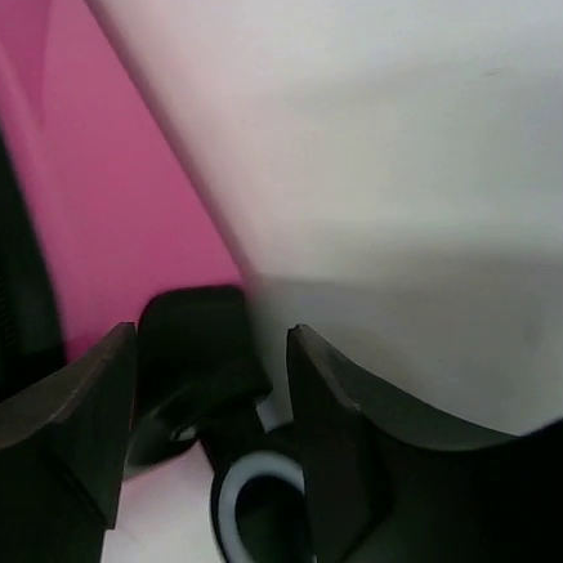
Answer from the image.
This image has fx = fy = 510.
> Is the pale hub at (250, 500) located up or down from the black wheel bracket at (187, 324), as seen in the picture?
down
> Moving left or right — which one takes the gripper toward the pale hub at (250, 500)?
right
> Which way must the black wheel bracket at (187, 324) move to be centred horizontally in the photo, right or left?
right
